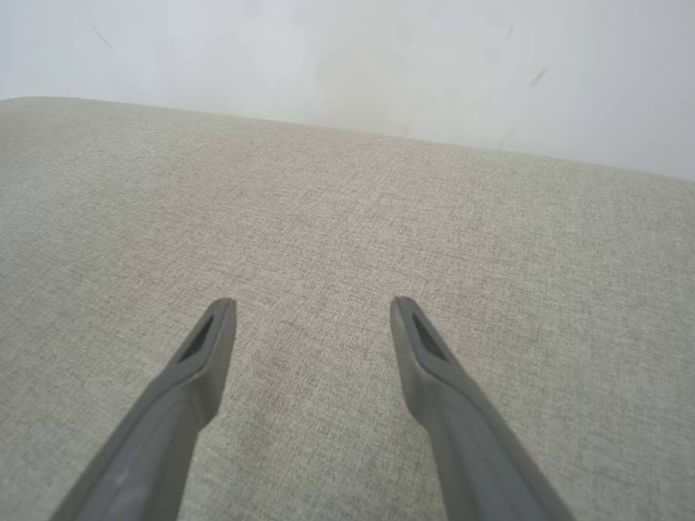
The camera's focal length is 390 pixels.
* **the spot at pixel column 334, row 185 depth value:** 21.6 centimeters
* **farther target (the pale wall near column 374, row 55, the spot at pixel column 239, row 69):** the spot at pixel column 239, row 69
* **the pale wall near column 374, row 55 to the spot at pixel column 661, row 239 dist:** 30.9 centimeters
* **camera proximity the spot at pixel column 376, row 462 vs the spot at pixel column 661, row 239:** the spot at pixel column 376, row 462
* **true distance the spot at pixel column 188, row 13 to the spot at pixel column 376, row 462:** 51.3 centimeters
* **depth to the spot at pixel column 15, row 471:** 11.0 centimeters
